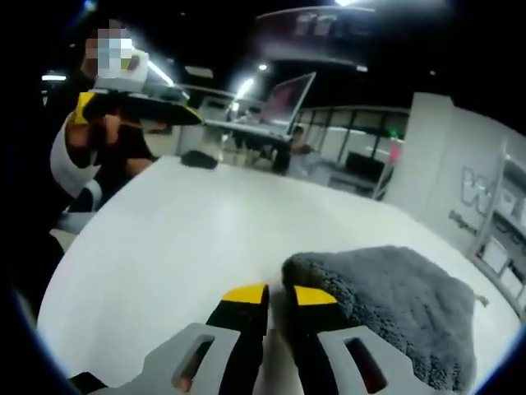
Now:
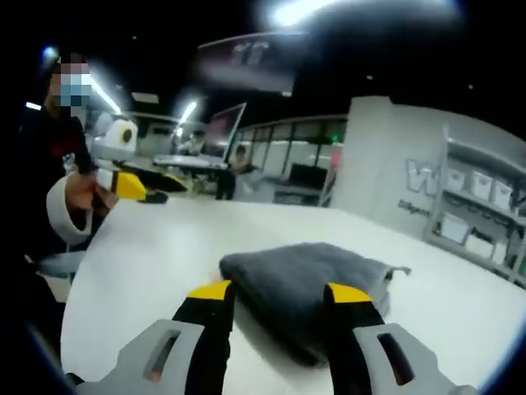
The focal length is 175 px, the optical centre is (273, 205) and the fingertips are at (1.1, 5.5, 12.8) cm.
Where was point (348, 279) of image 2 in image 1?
[450, 308]
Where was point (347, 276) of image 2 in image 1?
[446, 302]
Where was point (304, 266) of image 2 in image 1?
[398, 279]
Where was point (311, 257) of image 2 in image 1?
[404, 268]
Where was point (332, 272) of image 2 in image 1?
[432, 295]
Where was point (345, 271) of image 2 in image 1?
[444, 295]
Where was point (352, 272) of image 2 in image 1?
[451, 298]
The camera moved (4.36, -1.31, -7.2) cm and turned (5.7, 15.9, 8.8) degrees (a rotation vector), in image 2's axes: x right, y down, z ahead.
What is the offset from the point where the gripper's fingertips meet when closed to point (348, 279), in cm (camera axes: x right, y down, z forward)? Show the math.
Same point in image 1: (450, 308)
Lens distortion: too large to triangulate
Depth by eye ≈ 16.7 cm
Right of the camera ≈ 8.3 cm
Down from the camera ≈ 8.2 cm
From the fingertips = (right, down, depth) − fingertips = (8.3, 8.2, 16.7) − (1.1, 5.5, 12.8) = (7.2, 2.7, 3.9) cm
Is that point where the fingertips would close? no
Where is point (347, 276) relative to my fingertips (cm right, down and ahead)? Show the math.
Same point in image 1: (446, 302)
Lens distortion: too large to triangulate
Depth by eye ≈ 17.3 cm
Right of the camera ≈ 8.3 cm
Down from the camera ≈ 8.1 cm
From the fingertips = (right, down, depth) − fingertips = (8.3, 8.1, 17.3) − (1.1, 5.5, 12.8) = (7.2, 2.6, 4.5) cm
Is that point where the fingertips would close? no
